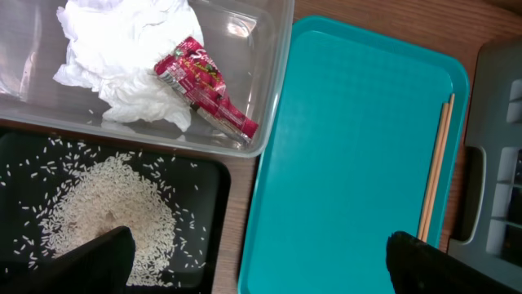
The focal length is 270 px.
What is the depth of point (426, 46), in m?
0.403
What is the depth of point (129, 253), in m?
0.093
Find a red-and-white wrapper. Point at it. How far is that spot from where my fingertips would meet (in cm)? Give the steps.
Where the fingertips would meet: at (258, 242), depth ≈ 9.5 cm
Red-and-white wrapper: at (188, 69), depth ≈ 29.3 cm
Forward = object depth - fingertip depth = 29.3 - 9.5 = 19.8 cm
Right of the fingertips ≈ -8.0 cm
Down from the fingertips ≈ -12.0 cm
Straight-line distance = √(forward² + right² + down²) = √(19.8² + (-8.0)² + (-12.0)²) = 24.5 cm
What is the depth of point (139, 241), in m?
0.329
